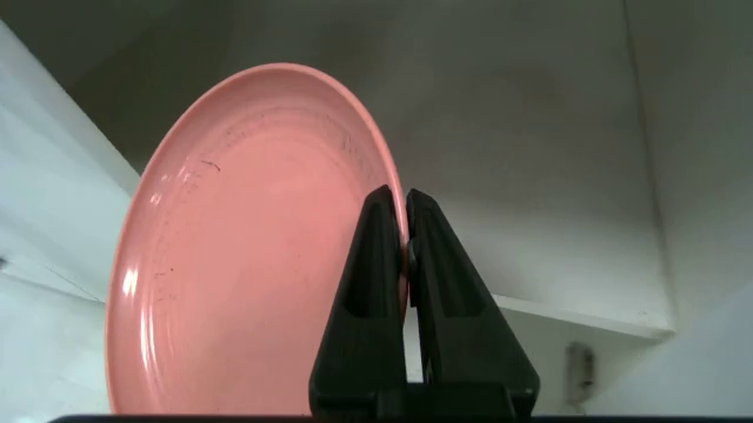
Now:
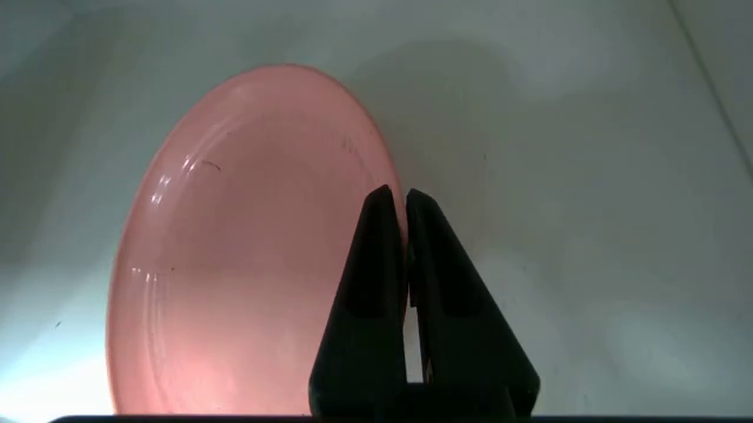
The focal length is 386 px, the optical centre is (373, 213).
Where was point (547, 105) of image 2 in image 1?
[556, 116]
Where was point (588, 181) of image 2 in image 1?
[571, 154]
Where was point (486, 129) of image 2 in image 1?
[522, 123]
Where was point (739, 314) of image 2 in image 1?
[622, 208]
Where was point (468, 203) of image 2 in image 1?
[510, 157]
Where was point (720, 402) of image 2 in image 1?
[607, 235]
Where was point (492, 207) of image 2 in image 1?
[522, 160]
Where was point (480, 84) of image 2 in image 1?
[521, 99]
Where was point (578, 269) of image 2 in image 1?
[560, 188]
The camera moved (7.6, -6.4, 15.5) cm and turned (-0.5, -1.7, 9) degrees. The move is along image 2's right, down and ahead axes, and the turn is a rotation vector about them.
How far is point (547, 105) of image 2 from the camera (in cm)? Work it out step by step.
Match in image 1: (556, 116)
Lens distortion: small
Without the rotation = (556, 116) rotated by (0.5, 1.7, -9) degrees = (553, 82)
Shift in y = 82 - 105 = -23 px
Pixels from centre = 82 - 213 = -131 px
Depth = (focal length × move down - pixels from centre × move ahead) / shift = (386 × (-6.4) - (-131) × 15.5) / (-23) = (-2470.4 - (-2030.5)) / (-23) = -439.9 / (-23) = 19.1 cm
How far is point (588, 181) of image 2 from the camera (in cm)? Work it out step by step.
Match in image 1: (571, 154)
Lens distortion: small
Without the rotation = (571, 154) rotated by (0.5, 1.7, -9) degrees = (574, 118)
Shift in y = 118 - 181 = -63 px
Pixels from centre = 118 - 213 = -95 px
Depth = (focal length × move down - pixels from centre × move ahead) / shift = (386 × (-6.4) - (-95) × 15.5) / (-63) = (-2470.4 - (-1472.5)) / (-63) = -997.9 / (-63) = 15.8 cm
